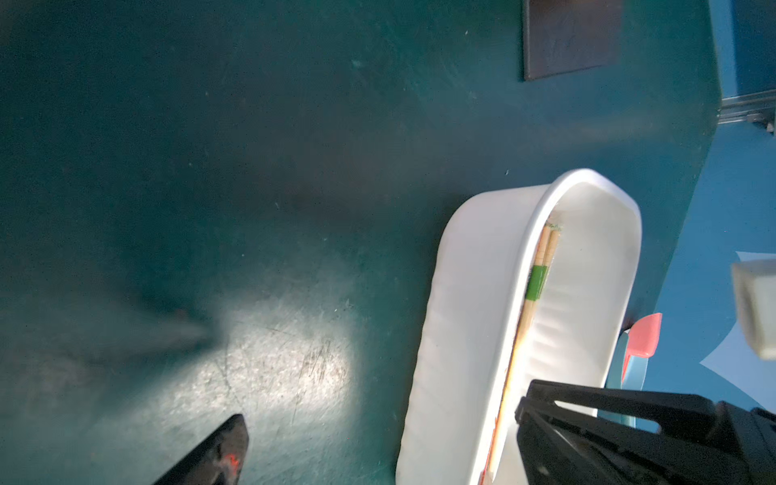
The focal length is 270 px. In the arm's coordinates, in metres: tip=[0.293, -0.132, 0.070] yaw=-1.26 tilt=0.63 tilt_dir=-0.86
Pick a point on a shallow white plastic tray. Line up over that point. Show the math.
Shallow white plastic tray: at (489, 241)
Spot straight below the gripper: (324, 336)
Offset right in the picture ≈ 0.068 m
Offset up in the picture ≈ 0.045 m
Picture right, in the arm's axes = (cos(yaw), sin(yaw)) = (cos(-1.26), sin(-1.26)) = (0.306, -0.952)
Picture up, in the arm's axes = (-sin(yaw), cos(yaw)) = (0.952, 0.306)
Move = offset right * picture right + offset up * picture up = 0.068 * (0.306, -0.952) + 0.045 * (0.952, 0.306) = (0.064, -0.051) m
Target = tip + move = (0.293, -0.132) + (0.064, -0.051) = (0.357, -0.183) m
Distance to move = sqrt(0.064^2 + (-0.051)^2) = 0.082 m
Lined up already (within 0.02 m)? 0.082 >= 0.02, so no
